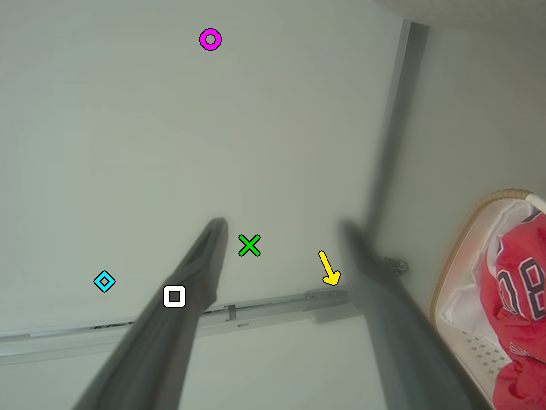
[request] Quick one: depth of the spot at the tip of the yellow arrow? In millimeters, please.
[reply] Approximately 937 mm.
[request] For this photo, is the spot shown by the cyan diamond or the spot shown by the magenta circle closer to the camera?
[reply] The spot shown by the magenta circle.
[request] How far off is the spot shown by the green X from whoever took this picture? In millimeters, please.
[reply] Approximately 797 mm.
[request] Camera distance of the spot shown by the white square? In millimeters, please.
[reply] Approximately 76 mm.
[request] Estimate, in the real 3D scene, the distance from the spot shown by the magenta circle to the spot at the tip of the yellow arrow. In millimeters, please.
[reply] Approximately 781 mm.
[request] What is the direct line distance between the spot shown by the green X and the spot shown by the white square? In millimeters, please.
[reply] Approximately 727 mm.
